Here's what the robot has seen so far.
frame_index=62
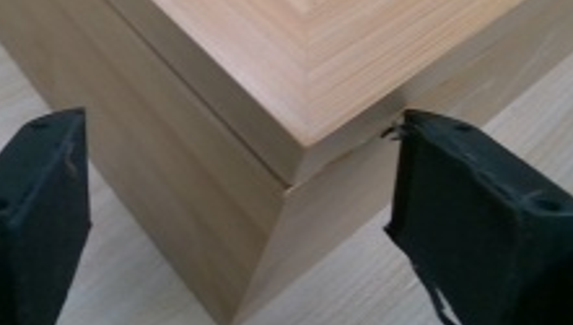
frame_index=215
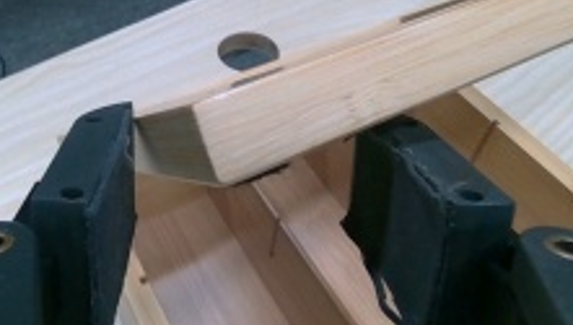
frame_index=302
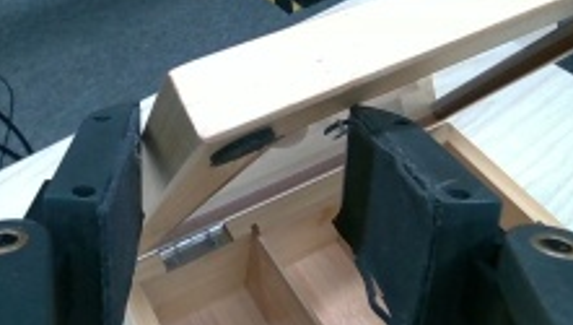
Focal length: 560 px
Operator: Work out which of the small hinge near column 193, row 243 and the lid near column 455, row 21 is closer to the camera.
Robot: the lid
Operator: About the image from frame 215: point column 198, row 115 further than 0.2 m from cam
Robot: nope
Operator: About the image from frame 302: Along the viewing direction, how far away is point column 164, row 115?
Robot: 0.093 m
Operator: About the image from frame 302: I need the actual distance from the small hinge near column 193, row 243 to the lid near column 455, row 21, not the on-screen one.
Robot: 0.225 m
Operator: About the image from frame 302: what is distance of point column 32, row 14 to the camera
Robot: 1.525 m
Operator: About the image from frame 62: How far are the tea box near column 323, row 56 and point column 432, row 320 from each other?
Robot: 0.112 m
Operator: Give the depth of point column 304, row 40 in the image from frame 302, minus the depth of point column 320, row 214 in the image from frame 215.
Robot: -0.273 m
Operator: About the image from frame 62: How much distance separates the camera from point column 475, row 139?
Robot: 0.089 m
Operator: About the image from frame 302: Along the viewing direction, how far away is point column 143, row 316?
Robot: 0.272 m
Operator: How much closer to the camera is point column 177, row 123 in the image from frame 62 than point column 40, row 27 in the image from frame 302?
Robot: 1.397 m
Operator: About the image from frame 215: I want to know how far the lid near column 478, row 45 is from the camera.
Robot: 0.108 m
